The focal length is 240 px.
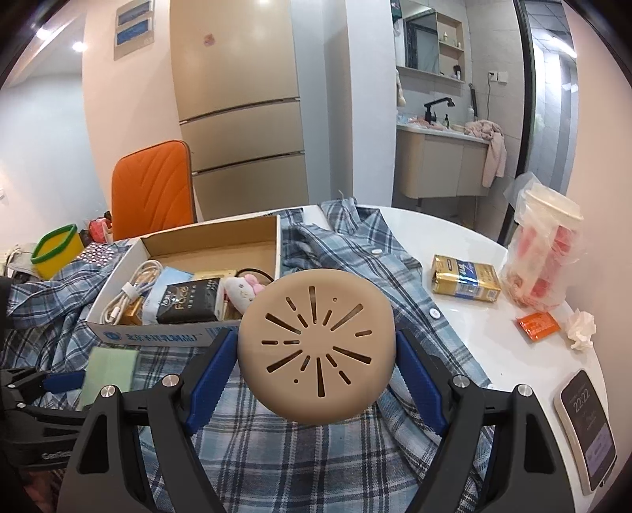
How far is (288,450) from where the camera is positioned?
0.450 feet

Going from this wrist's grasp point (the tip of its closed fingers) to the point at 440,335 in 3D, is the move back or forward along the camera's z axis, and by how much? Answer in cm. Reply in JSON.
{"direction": "forward", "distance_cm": 6.6}

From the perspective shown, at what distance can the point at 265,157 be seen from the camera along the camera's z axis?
0.96 metres

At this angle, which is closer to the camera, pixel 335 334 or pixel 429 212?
pixel 335 334

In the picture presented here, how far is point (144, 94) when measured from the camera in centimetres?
94.5

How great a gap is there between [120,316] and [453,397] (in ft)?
1.01

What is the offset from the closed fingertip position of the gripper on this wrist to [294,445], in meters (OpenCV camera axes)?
(-0.016, 0.094, 0.011)

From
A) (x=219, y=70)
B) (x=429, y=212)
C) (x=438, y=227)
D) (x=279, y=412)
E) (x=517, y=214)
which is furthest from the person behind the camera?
(x=429, y=212)

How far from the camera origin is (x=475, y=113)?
1316 mm

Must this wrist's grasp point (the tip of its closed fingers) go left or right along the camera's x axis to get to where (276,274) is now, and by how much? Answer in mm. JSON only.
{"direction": "left", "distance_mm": 38}

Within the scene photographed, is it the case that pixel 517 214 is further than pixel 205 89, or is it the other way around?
pixel 205 89

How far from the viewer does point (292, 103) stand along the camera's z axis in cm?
84.6

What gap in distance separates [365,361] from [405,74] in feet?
6.09

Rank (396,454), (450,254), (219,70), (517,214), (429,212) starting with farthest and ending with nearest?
(429,212) > (219,70) > (450,254) > (517,214) > (396,454)

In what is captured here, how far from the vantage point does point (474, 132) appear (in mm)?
1129

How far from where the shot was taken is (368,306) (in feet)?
0.36

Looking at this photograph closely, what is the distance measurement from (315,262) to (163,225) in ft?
1.40

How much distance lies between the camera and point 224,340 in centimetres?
9.9

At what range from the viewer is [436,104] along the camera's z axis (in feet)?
4.27

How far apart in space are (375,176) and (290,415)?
1.27m

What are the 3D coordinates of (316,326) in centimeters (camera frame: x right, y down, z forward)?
(0.0, 2.7, 10.7)

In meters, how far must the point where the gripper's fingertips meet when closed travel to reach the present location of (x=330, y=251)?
0.15

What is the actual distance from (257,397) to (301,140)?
104.8 cm

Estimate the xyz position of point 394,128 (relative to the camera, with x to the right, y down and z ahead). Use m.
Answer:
(0.402, -0.703, 1.048)

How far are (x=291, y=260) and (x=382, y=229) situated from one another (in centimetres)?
14.9

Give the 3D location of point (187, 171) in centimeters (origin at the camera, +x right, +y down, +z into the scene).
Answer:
(-27.0, -19.8, 43.1)

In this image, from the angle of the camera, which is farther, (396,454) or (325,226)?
(325,226)
